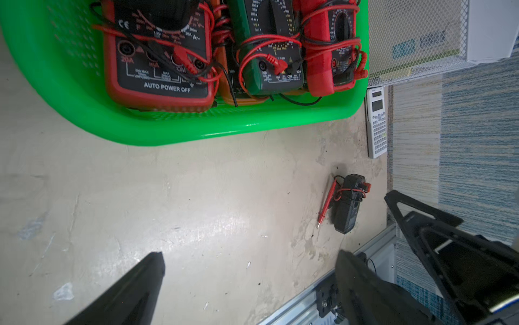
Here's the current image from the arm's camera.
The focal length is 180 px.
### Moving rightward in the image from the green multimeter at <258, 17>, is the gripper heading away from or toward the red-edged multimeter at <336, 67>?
toward

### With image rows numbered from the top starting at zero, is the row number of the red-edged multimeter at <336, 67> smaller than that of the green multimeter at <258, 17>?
no

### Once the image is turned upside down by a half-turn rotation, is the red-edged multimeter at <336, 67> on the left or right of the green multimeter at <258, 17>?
left

